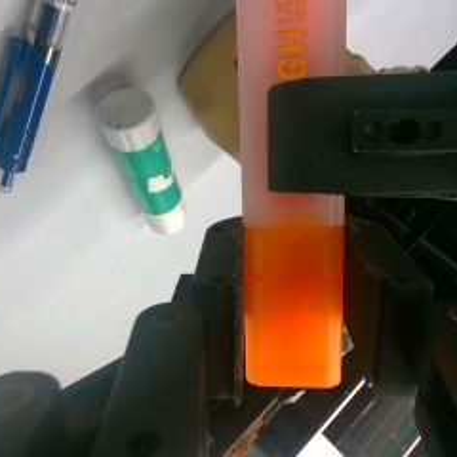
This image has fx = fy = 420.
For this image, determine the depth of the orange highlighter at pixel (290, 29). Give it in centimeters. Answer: 7.7 cm
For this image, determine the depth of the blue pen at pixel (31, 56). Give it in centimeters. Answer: 13.6 cm
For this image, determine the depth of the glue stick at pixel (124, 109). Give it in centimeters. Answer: 17.4 cm
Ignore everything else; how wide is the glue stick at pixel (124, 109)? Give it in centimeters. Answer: 2.3 cm
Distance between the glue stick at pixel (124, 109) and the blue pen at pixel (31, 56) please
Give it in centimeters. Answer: 4.3 cm
